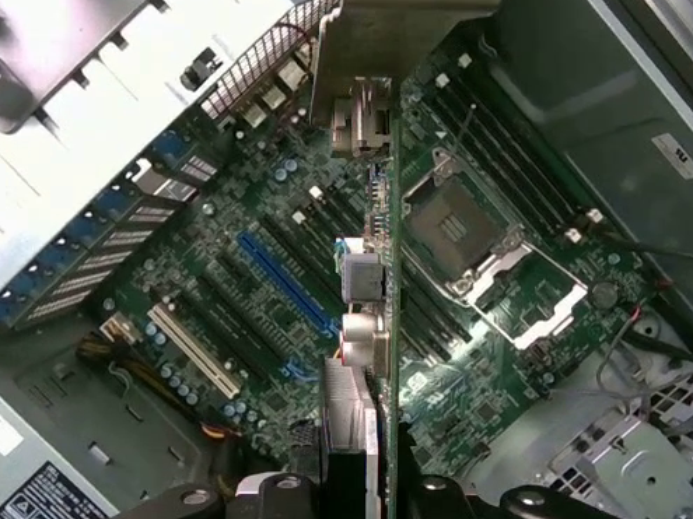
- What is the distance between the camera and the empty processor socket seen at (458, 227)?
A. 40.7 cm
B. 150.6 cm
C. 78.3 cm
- A
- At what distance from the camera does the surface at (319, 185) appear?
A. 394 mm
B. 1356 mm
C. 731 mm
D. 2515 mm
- A
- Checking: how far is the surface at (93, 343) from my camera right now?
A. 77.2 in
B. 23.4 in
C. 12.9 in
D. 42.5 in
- C
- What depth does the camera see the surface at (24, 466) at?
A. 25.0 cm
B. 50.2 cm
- A
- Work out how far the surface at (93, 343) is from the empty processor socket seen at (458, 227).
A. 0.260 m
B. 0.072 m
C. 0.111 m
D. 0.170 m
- A
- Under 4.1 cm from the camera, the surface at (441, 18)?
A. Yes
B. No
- B
